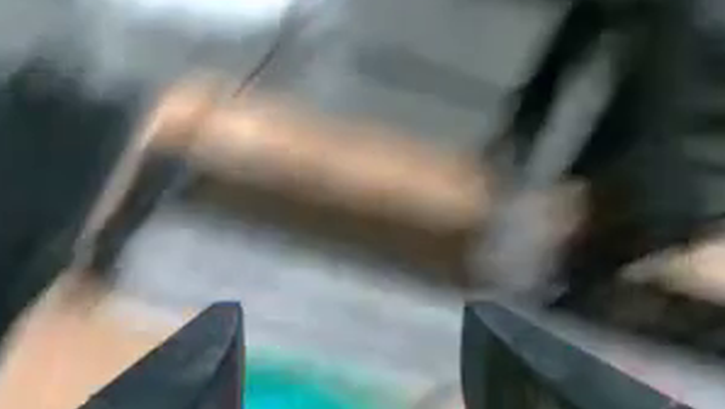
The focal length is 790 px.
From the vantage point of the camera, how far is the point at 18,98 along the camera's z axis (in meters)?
0.993

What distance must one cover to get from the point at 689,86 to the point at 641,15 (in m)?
0.219

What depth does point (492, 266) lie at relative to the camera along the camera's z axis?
2.085 ft

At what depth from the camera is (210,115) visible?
67.8cm

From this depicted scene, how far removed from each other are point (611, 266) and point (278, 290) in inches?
10.10

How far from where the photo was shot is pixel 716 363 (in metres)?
0.642

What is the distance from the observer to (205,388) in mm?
76

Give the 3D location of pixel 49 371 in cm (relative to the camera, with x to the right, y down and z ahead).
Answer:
(-13.1, 7.0, 31.9)

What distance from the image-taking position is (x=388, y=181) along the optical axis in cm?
67.2

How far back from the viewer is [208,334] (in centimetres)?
9.1

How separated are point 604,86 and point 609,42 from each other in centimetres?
8.1

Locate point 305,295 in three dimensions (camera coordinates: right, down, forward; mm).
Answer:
(-43, 67, 574)

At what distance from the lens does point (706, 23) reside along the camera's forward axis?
1.893 ft

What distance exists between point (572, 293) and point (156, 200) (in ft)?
1.086

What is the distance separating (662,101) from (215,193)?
0.333 meters

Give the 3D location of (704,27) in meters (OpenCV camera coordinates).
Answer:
(0.238, -0.124, 0.578)

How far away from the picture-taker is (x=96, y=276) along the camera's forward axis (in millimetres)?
532

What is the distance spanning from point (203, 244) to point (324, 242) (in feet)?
0.316
